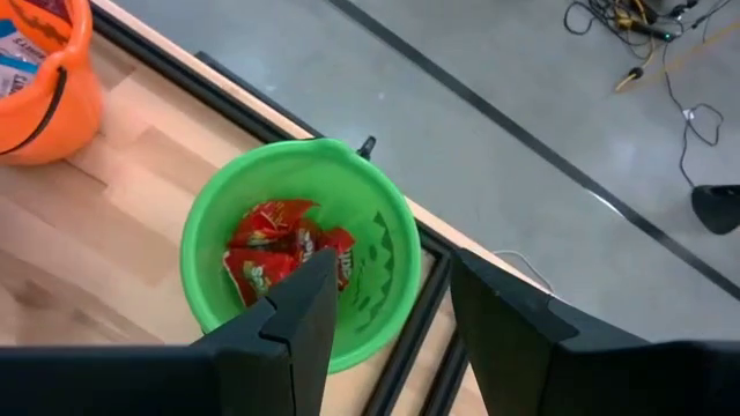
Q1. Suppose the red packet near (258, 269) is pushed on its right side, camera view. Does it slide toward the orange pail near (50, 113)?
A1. yes

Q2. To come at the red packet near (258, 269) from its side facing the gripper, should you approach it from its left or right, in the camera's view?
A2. right

